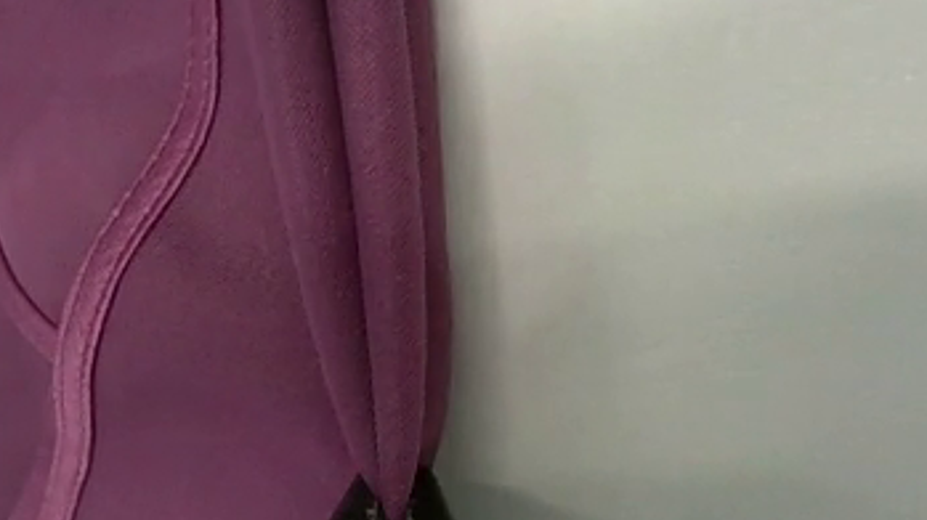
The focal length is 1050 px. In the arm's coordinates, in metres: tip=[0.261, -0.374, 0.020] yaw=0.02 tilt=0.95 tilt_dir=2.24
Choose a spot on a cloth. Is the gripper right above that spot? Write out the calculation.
Cloth: at (70, 317)
Spot straight below the gripper: (410, 485)
Offset right in the picture ~ -0.078 m
Offset up in the picture ~ 0.020 m
Picture right, in the arm's axes = (cos(yaw), sin(yaw)) = (cos(0.02), sin(0.02)) = (1.000, 0.020)
Picture up, in the arm's axes = (-sin(yaw), cos(yaw)) = (-0.020, 1.000)
Move = offset right * picture right + offset up * picture up = -0.078 * (1.000, 0.020) + 0.020 * (-0.020, 1.000) = (-0.078, 0.018) m
Goal = tip + move = (0.261, -0.374) + (-0.078, 0.018) = (0.183, -0.356) m
Length of the move = sqrt((-0.078)**2 + 0.018**2) = 0.080 m
Lined up (within 0.02 m)? 0.080 >= 0.02, so no
